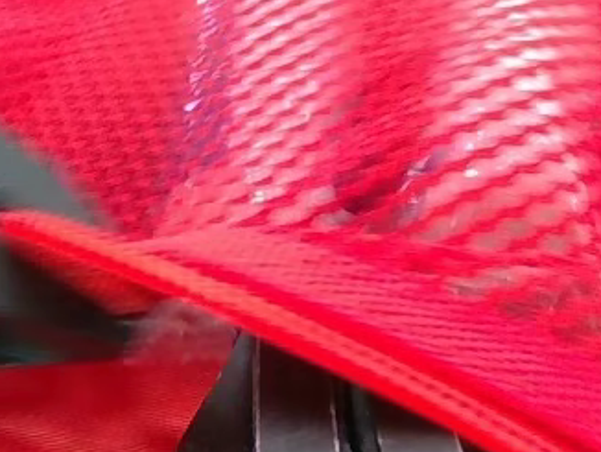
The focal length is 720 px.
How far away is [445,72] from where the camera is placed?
0.11m

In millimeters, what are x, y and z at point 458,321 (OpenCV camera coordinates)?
(16, 10, 74)

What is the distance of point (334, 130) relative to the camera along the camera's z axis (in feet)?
0.33

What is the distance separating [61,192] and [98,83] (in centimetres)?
4.3

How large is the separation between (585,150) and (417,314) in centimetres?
4.4

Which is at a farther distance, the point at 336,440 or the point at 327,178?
the point at 327,178

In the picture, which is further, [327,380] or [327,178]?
[327,178]

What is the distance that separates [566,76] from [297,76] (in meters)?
0.04

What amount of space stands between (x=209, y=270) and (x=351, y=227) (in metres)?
0.02

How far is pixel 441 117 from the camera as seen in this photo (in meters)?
0.10

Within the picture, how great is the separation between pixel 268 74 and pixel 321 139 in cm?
1.7

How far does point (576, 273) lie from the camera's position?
8.7 centimetres

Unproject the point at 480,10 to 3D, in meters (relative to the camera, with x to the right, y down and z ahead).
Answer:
(0.028, -0.035, 0.120)

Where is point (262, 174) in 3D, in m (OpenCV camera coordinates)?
(-0.005, -0.007, 0.094)

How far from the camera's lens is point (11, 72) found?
0.12m

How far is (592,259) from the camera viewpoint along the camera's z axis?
0.09m

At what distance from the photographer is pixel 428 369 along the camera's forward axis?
0.07 m

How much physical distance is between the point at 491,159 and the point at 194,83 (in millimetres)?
47

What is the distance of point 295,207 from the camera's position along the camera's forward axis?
3.54 inches

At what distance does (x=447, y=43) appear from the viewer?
11.3cm
